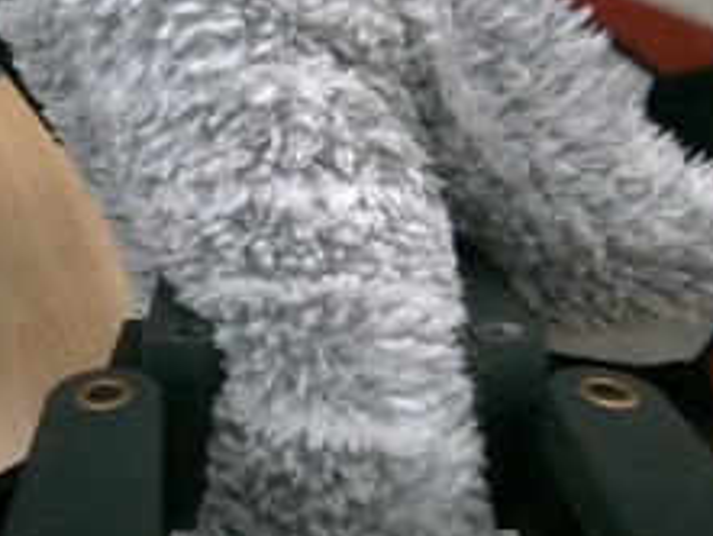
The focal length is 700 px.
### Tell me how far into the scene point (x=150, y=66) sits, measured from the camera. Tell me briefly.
Estimated at 71 millimeters.

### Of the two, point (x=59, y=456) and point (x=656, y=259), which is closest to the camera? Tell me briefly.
Pretty sure it's point (x=59, y=456).

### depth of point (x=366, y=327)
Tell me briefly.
It's about 73 millimeters away.

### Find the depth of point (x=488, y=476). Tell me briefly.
The camera is 80 millimeters from point (x=488, y=476).

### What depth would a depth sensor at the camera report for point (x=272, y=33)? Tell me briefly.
Close to 72 millimeters.

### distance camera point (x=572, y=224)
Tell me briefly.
The camera is 82 millimeters from point (x=572, y=224).

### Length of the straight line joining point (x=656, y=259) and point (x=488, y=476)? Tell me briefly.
Close to 31 millimeters.

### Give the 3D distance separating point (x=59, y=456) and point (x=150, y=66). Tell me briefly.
About 40 millimeters apart.

